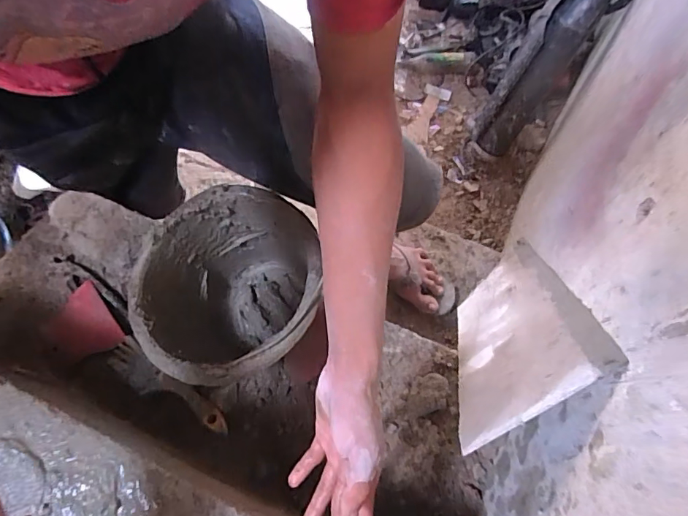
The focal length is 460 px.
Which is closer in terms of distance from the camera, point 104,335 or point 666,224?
point 666,224

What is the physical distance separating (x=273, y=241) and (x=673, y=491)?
535 mm

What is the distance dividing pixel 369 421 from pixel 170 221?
39.1 centimetres

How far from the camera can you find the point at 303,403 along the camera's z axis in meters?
0.671

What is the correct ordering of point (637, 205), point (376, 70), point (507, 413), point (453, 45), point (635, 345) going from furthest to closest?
point (453, 45) > point (637, 205) > point (507, 413) > point (635, 345) > point (376, 70)

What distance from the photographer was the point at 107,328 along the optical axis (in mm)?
717

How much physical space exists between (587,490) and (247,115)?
1.618 feet

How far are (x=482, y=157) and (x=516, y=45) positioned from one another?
0.415 meters

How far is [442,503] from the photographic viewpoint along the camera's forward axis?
618 millimetres

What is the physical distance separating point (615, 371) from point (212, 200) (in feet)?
1.647

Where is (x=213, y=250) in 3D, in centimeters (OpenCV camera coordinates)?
(-19.8, -1.2, 69.8)

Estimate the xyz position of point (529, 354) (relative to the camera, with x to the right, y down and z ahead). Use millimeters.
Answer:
(221, 115, 554)

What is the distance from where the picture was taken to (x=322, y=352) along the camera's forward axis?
0.692 meters

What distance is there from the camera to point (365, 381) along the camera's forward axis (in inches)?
16.31

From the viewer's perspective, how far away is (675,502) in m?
0.287

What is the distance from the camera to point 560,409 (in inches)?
20.24

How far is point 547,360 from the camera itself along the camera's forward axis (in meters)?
0.506

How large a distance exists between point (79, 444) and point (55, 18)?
385 mm

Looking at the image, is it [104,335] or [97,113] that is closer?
[97,113]

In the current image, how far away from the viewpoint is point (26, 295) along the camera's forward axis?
0.753 meters

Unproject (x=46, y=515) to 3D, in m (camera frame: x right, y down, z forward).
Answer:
(-0.280, 0.242, 0.430)

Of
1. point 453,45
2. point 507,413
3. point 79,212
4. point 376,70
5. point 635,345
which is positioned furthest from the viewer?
point 453,45
